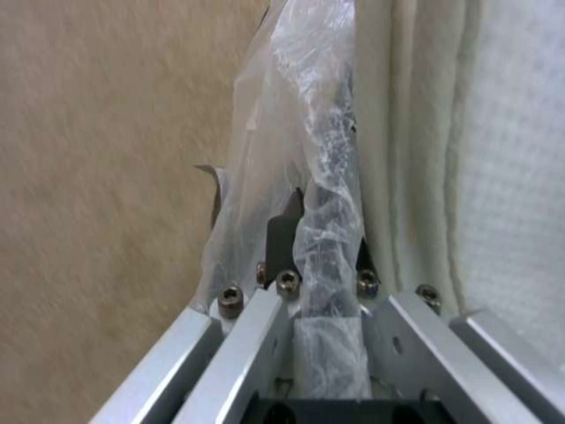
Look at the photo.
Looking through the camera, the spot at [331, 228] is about 11.2 cm away.
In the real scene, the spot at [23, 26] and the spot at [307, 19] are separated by 44.0 cm, point to point.
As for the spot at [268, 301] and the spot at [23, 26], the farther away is the spot at [23, 26].
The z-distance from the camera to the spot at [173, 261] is 38.3 cm.
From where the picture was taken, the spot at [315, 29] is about 14.2 cm away.
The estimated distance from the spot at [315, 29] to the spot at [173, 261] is 31.3 cm.
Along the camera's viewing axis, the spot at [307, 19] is 14.6 cm out.
